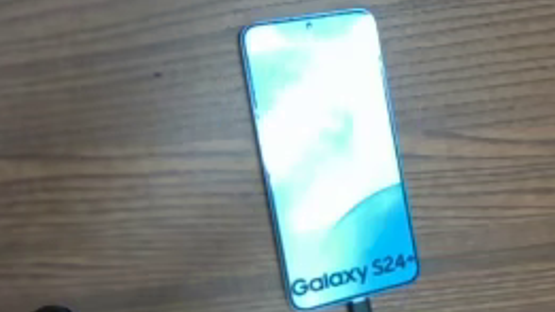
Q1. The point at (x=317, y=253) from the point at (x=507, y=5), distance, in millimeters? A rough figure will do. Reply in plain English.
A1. The distance separating the point at (x=317, y=253) and the point at (x=507, y=5) is roughly 189 millimeters.

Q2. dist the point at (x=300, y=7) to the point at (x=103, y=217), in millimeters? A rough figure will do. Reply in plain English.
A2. The real-world distance between the point at (x=300, y=7) and the point at (x=103, y=217) is approximately 151 millimeters.

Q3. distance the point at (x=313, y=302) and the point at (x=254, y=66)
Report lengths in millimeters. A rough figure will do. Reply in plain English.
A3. distance from the point at (x=313, y=302) to the point at (x=254, y=66) is roughly 131 millimeters

